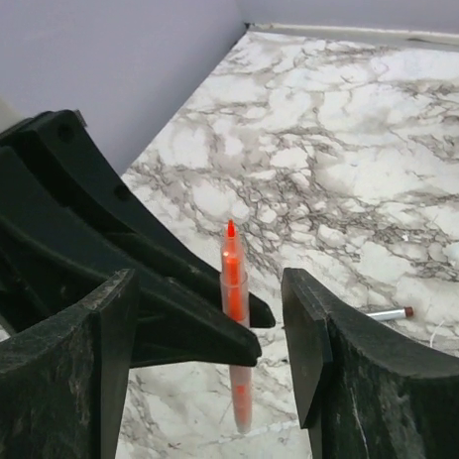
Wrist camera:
From the lens, the translucent orange-red pen is about fifteen centimetres away.
